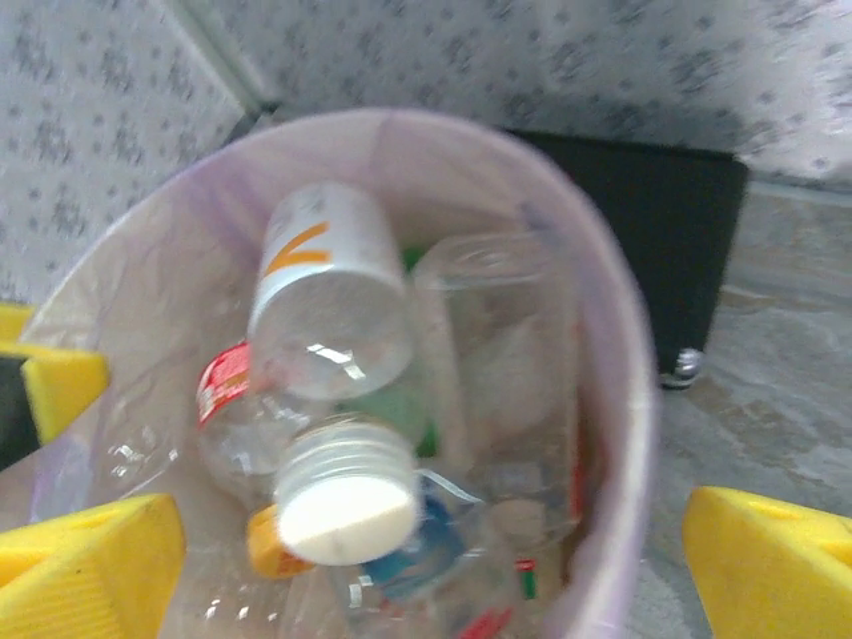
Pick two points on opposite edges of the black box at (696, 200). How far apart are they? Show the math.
Actual size ≈ 12.1 cm
Edge pixels: (621, 245), (747, 171)
Apparent size = √((747 − 621)² + (245 − 171)²) = 146 px
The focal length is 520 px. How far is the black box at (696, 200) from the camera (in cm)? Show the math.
Distance from the camera = focal length × actual size ÷ apparent size = 520 × 12.1 ÷ 146 = 43.1 cm
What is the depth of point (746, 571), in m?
0.077
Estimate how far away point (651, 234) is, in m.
0.423
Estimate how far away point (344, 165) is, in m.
0.254
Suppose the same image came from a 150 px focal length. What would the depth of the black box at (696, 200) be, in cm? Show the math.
Distance from the camera = focal length × actual size ÷ apparent size = 150 × 12.1 ÷ 146 = 12.4 cm
